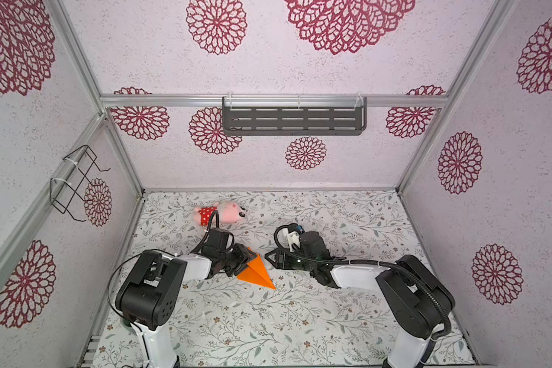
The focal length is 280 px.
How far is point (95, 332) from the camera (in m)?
0.872
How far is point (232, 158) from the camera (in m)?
1.156
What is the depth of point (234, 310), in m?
0.898
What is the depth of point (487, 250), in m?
0.825
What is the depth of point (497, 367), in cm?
78.7
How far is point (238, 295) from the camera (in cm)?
92.7
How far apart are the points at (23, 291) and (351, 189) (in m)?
1.187
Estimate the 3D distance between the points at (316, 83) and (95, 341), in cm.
108.9
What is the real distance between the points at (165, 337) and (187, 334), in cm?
26.5
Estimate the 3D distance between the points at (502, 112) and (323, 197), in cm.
63.4
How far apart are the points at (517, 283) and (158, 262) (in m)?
0.906
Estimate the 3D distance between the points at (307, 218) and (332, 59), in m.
0.572
